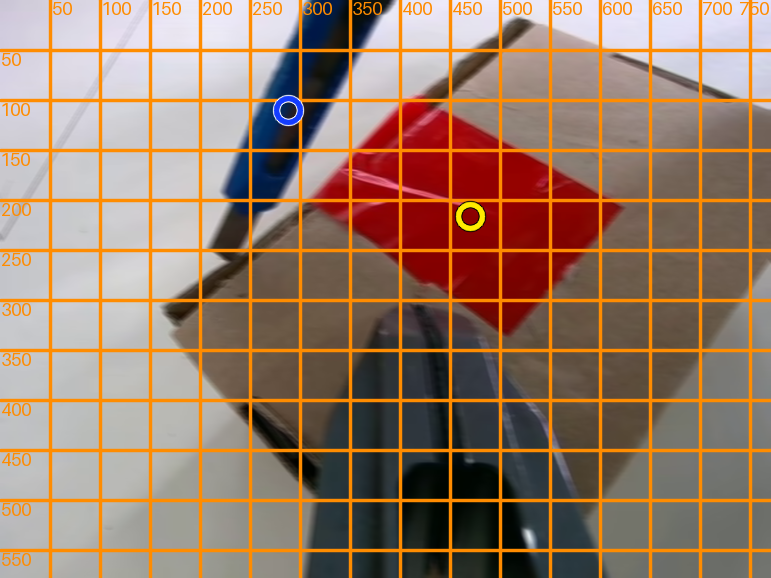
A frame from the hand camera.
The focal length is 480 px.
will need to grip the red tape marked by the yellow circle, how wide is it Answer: Approx. 59 mm.
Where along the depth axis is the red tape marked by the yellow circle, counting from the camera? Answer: Approx. 119 mm.
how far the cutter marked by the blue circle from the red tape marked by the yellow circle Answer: Approx. 50 mm.
